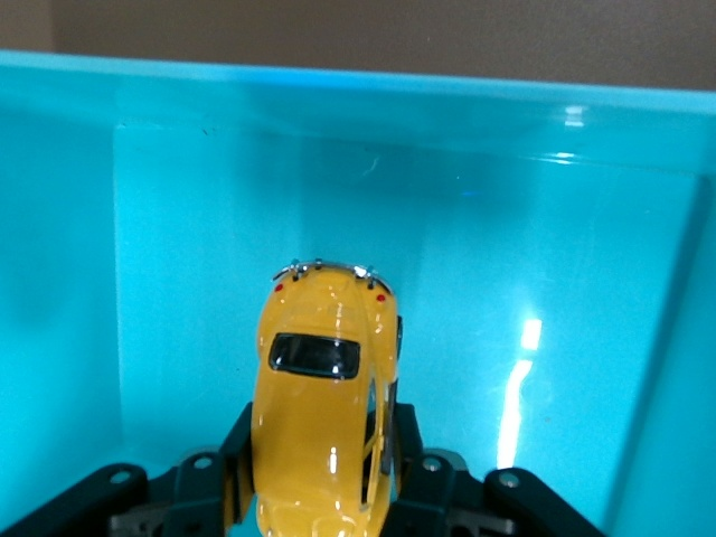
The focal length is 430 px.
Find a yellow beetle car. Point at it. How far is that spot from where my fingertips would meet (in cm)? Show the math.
Where the fingertips would meet: at (332, 427), depth: about 16.4 cm
Yellow beetle car: at (329, 327), depth: about 12.8 cm
Ahead = object depth - fingertip depth = 12.8 - 16.4 = -3.6 cm
Right of the fingertips: about 0.2 cm
Down from the fingertips: about -4.3 cm
Total distance = sqrt(ahead^2 + right^2 + down^2) = sqrt((-3.6)^2 + 0.2^2 + (-4.3)^2) = 5.6 cm
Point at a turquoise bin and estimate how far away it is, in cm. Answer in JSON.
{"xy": [535, 218], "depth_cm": 19.5}
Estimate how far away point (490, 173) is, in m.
0.195
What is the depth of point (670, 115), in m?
0.099
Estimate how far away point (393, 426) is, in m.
0.143
